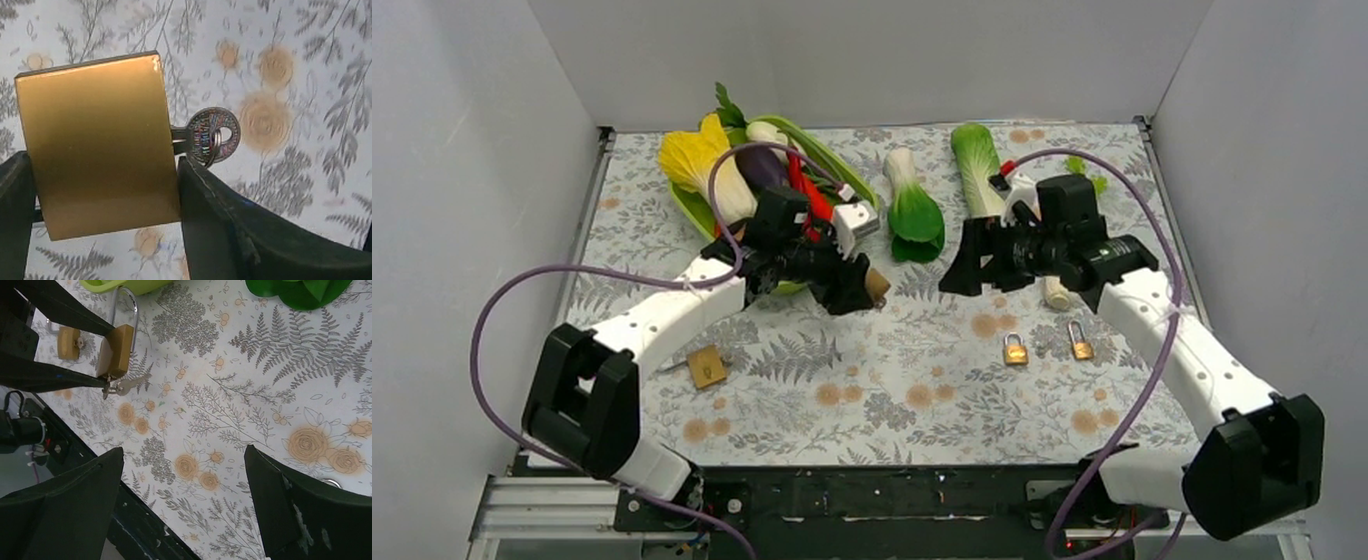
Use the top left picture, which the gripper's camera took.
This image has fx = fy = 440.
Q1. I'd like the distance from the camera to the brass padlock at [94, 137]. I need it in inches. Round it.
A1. 5 inches

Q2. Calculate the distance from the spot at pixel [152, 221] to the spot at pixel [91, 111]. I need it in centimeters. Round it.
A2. 4 centimeters

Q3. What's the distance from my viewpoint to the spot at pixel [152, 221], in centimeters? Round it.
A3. 15 centimeters

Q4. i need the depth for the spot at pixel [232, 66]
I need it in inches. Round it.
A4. 12 inches

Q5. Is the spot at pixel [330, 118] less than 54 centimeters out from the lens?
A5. yes

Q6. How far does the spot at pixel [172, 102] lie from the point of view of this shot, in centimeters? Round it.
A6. 30 centimeters

